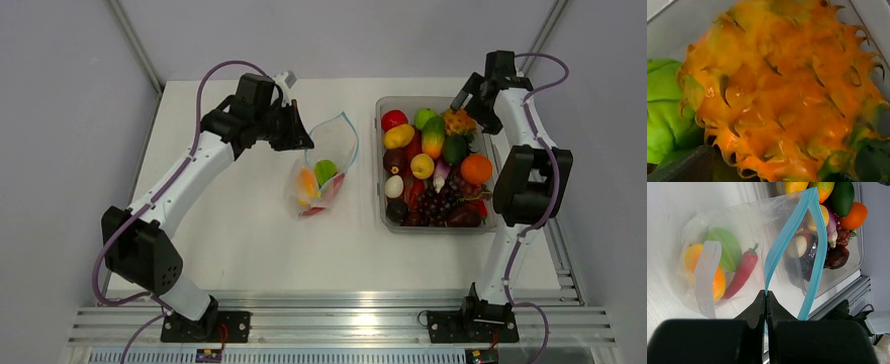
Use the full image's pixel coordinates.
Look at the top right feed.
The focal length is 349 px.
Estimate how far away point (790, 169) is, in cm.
16.6
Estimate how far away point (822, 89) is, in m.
0.157
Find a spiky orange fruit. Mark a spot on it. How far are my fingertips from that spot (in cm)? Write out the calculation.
Where the fingertips would meet: at (809, 153), depth ≈ 14.9 cm
Spiky orange fruit: at (779, 83), depth ≈ 15.1 cm
Forward = object depth - fingertip depth = 15.1 - 14.9 = 0.2 cm
Right of the fingertips ≈ -1.3 cm
Down from the fingertips ≈ -3.0 cm
Total distance = sqrt(forward^2 + right^2 + down^2) = sqrt(0.2^2 + (-1.3)^2 + (-3.0)^2) = 3.3 cm
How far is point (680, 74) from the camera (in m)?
0.172
